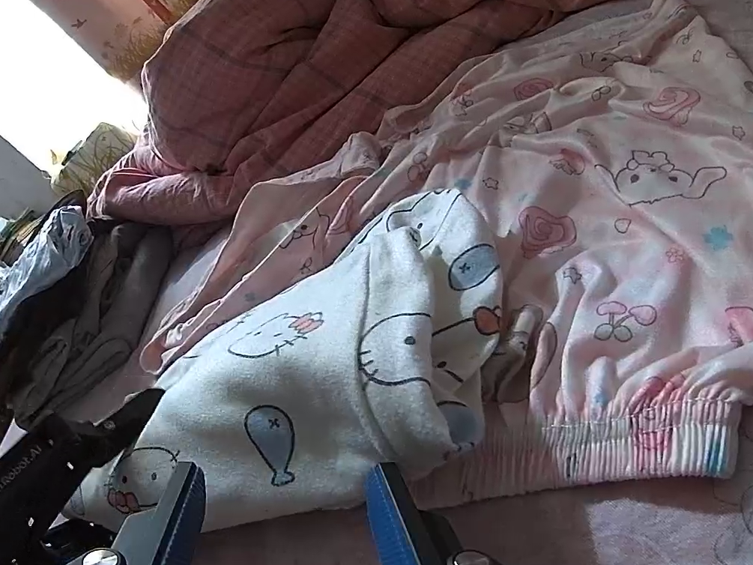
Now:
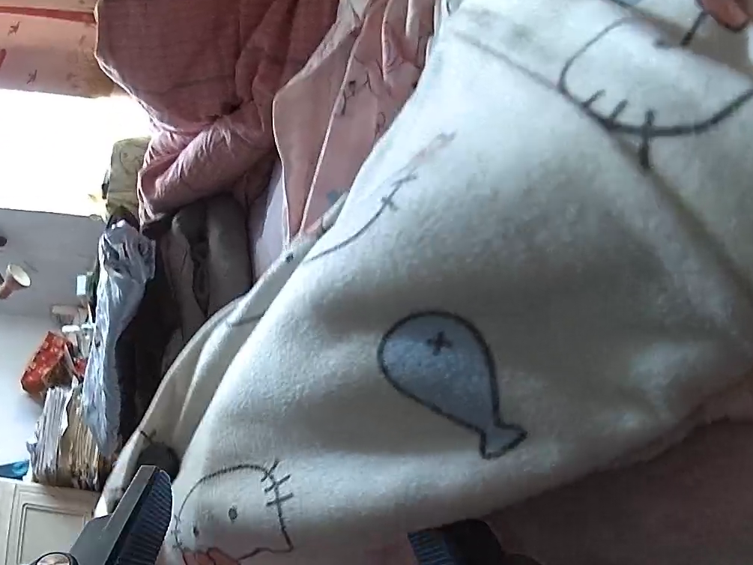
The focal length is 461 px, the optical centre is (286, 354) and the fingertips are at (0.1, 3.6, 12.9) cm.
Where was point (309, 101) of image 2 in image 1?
[274, 203]
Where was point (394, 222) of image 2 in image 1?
[276, 361]
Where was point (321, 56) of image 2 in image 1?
[302, 178]
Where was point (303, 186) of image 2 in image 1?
[230, 271]
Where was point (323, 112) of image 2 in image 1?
[278, 220]
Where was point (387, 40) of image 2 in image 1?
[344, 209]
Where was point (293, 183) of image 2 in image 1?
[225, 258]
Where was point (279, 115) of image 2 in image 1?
[248, 200]
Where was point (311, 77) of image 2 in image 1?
[287, 187]
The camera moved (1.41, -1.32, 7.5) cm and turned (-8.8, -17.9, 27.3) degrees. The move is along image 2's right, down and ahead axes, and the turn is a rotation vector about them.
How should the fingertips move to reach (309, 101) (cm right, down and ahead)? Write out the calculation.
Match in image 1: (274, 203)
Lens distortion: too large to triangulate
Depth ≈ 27.9 cm
Right of the camera ≈ 1.5 cm
Down from the camera ≈ -17.2 cm
Offset = (right, down, depth) - fingertips = (1.5, -17.2, 27.9) - (0.1, 3.6, 12.9) = (1.4, -20.8, 15.0) cm
Between the fingers? no
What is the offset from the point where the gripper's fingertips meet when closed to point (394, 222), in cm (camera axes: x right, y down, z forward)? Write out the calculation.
Match in image 1: (276, 361)
Lens distortion: too large to triangulate
Depth ≈ 8.4 cm
Right of the camera ≈ 2.1 cm
Down from the camera ≈ -2.5 cm
Offset = (right, down, depth) - fingertips = (2.1, -2.5, 8.4) - (0.1, 3.6, 12.9) = (2.0, -6.1, -4.5) cm
Between the fingers? no
